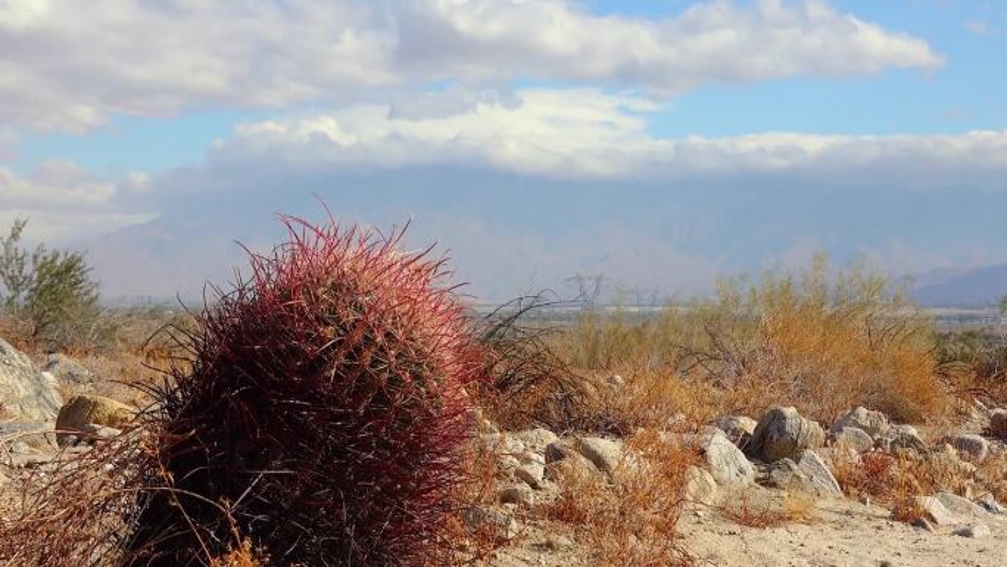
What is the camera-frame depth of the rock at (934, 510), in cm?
969.5
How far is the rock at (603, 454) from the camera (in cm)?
889.1
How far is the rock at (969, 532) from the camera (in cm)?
922.7
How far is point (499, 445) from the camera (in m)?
8.848
